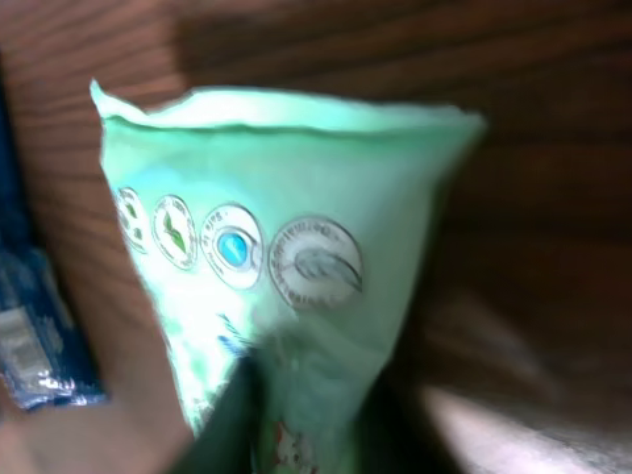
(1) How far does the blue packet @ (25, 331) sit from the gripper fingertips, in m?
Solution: approx. 0.166m
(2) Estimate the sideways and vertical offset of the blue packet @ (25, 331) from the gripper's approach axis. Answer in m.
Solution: left 0.128m / down 0.053m
